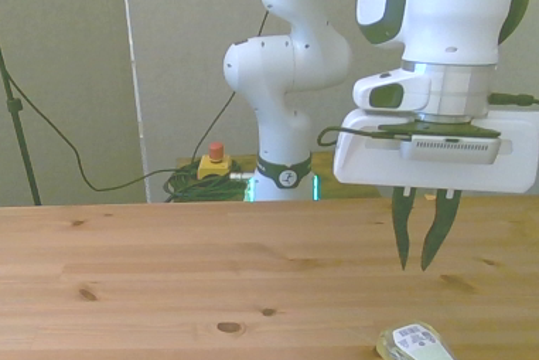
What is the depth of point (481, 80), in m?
0.51
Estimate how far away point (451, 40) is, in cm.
50.3
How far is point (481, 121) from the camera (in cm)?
54.5
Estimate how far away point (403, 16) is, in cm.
54.3
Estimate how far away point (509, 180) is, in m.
0.56
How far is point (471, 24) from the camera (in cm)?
49.4
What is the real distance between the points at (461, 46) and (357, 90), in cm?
9.9
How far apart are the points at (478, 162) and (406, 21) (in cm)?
15.5
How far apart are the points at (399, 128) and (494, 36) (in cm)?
11.2
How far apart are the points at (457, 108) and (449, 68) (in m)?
0.04
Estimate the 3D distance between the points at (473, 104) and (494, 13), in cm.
7.8
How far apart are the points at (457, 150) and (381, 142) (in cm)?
7.4
